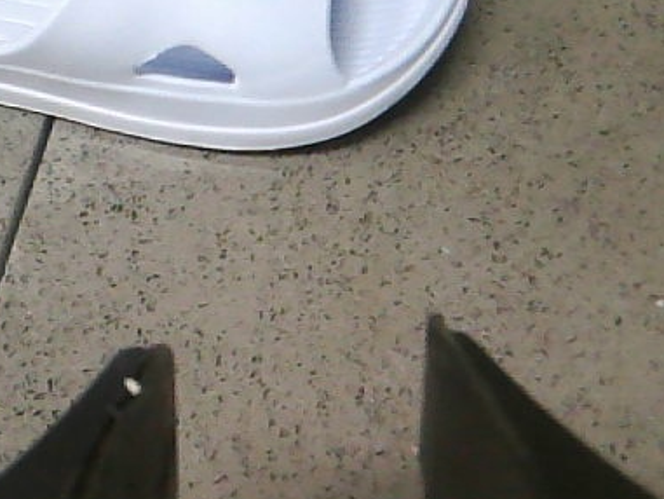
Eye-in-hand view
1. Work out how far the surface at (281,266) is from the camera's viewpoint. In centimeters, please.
26.7
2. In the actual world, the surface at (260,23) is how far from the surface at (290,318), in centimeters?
9.0
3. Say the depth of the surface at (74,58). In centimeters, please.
25.7
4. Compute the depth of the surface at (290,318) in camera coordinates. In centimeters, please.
26.0
